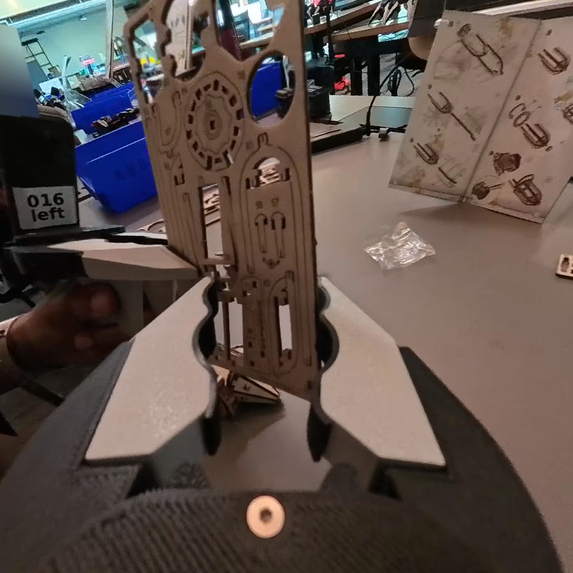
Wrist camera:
The point at 397,161 lies at roughly 38.5 cm from the camera.
Relative to the camera, the point at 77,102 sits at a depth of 157.5 cm.
The z-distance from the camera to the point at 346,39 is 198.8 cm.
The point at 154,191 has a depth from the camera of 62.6 cm.
The scene depth at the point at 256,465 is 20.1 cm.
